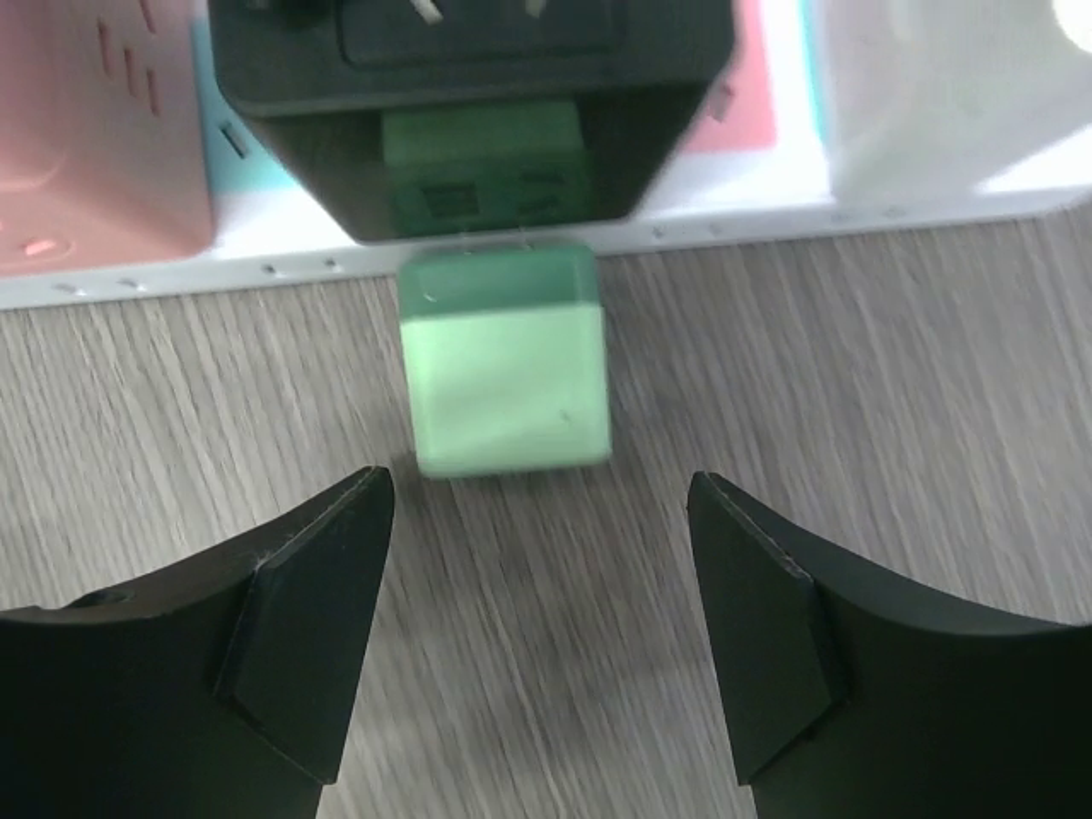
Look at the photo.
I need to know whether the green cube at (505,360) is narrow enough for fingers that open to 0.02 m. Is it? no
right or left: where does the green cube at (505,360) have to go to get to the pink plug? left
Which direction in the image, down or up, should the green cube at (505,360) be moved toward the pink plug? up
